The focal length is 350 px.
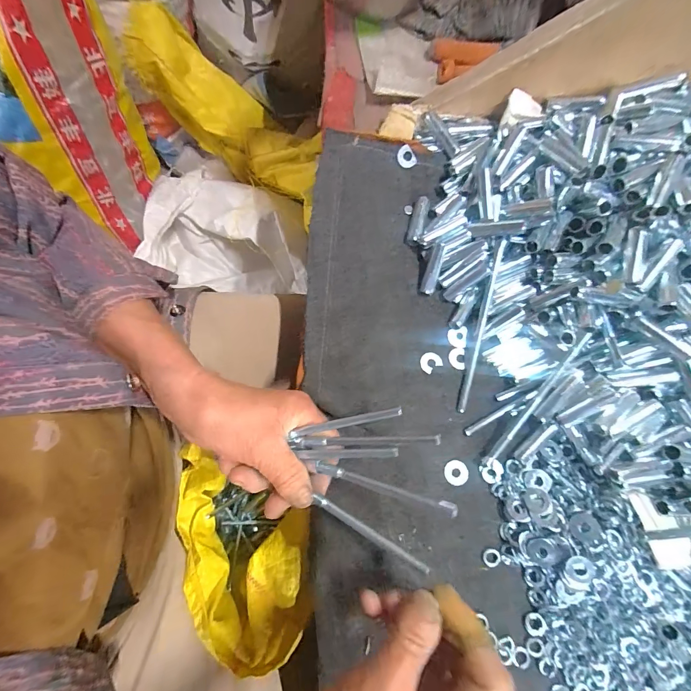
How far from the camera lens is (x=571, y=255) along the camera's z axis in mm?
274

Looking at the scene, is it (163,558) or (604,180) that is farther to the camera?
(163,558)

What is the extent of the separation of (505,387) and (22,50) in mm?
734

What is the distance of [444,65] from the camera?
349 millimetres

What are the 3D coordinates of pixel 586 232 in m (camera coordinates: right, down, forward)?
(0.187, -0.087, 0.268)

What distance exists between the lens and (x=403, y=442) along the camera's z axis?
8.94 inches

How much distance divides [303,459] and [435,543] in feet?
0.429

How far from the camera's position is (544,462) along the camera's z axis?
0.283 m

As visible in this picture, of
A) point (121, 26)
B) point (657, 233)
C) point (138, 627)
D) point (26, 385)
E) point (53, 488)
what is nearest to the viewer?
point (26, 385)

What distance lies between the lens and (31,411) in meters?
0.188

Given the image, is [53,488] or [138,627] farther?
[138,627]

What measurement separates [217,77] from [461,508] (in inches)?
35.37

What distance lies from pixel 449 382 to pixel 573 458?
0.115 metres

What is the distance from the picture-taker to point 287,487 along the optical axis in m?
0.238

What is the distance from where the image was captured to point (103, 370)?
8.31 inches

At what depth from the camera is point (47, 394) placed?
19.1cm

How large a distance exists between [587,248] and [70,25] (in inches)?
28.66

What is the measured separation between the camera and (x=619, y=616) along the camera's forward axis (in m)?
0.248

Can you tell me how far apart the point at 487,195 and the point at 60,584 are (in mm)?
411

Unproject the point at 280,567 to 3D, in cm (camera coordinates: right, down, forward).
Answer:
(-6.7, 22.8, 35.6)

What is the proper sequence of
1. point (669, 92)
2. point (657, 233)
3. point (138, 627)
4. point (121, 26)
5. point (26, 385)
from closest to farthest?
point (26, 385)
point (657, 233)
point (669, 92)
point (138, 627)
point (121, 26)

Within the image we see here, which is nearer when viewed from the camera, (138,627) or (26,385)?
(26,385)

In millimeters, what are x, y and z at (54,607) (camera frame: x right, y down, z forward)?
(-172, 155, 205)
